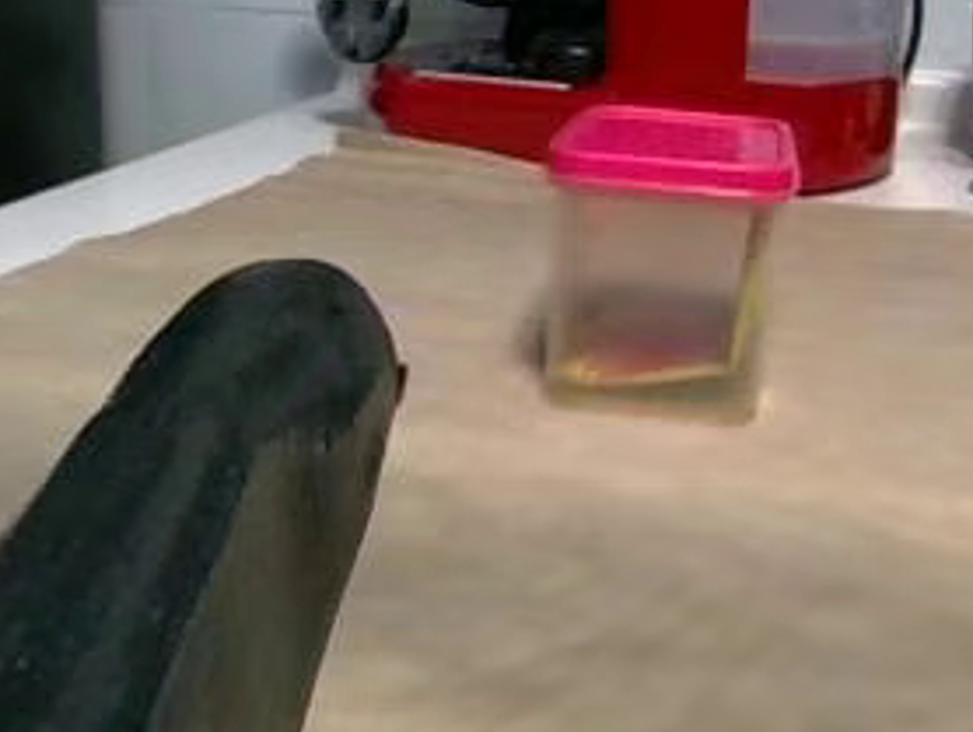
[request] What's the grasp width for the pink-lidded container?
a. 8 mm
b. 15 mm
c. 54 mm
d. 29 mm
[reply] c.
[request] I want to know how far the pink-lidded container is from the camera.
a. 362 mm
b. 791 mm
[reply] a.
